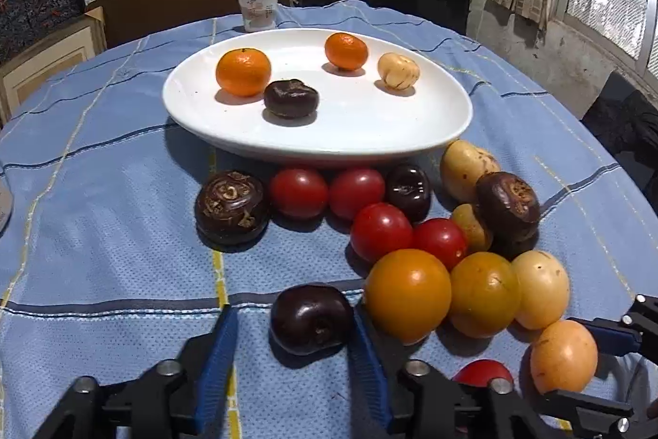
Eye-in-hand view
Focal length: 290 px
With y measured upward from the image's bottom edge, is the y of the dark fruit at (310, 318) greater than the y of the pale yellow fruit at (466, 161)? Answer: No.
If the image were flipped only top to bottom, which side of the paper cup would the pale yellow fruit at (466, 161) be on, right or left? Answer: Right.
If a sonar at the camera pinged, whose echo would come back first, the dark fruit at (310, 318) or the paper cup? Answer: The dark fruit.
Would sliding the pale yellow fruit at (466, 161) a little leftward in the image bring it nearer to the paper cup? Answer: Yes.
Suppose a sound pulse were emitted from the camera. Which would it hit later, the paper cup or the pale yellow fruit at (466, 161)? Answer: The paper cup.
